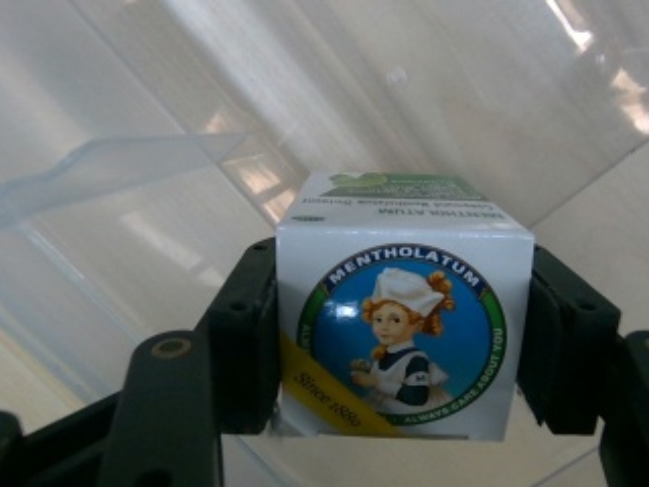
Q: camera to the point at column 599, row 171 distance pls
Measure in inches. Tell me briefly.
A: 5.9 inches, roughly.
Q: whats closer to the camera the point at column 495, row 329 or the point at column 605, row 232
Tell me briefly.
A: The closer one is the point at column 495, row 329.
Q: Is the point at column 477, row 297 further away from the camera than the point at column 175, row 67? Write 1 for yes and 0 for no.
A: 0
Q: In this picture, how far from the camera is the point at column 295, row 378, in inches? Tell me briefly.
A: Somewhere near 3.2 inches.
